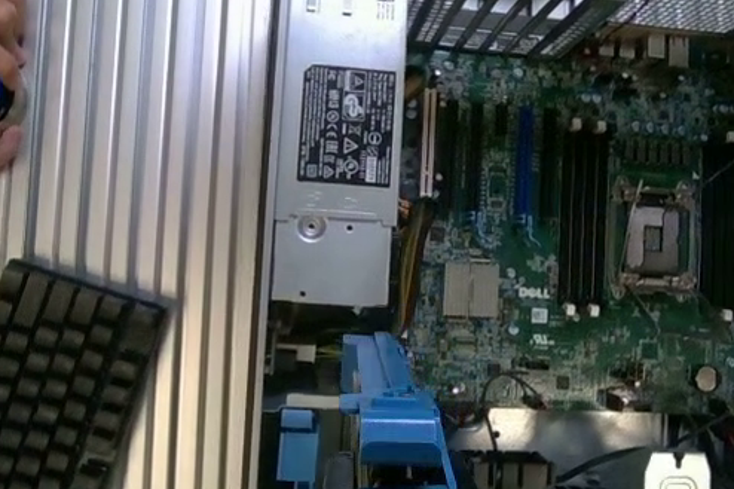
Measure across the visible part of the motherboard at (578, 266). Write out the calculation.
Physical span ~ 28.8 cm
Opposite edges: (576, 407), (583, 58)
Span in pixels = sqrt((583 - 576)**2 + (407 - 58)**2) = 349 px
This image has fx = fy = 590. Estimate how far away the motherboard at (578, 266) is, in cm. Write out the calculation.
Distance from the camera = focal length * physical span / span in pixels = 590 * 28.8 / 349 = 48.7 cm
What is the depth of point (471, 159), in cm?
47.2
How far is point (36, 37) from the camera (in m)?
0.468
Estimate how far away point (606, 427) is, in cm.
48.2
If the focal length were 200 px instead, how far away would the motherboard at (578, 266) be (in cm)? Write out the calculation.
Distance from the camera = focal length * physical span / span in pixels = 200 * 28.8 / 349 = 16.5 cm
